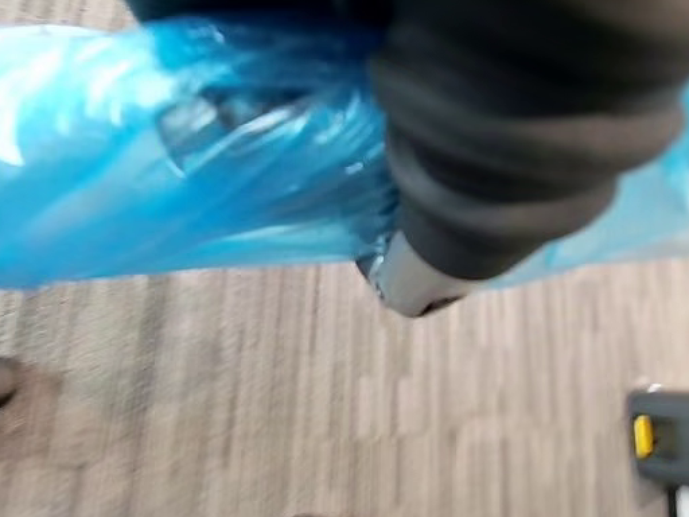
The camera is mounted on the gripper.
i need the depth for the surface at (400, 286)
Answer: Approximately 99mm.
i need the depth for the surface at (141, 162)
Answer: Approximately 79mm.
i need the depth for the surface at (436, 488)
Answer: Approximately 862mm.
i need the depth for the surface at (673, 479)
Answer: Approximately 1265mm.
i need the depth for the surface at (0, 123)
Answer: Approximately 73mm.
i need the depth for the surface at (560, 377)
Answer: Approximately 1303mm.
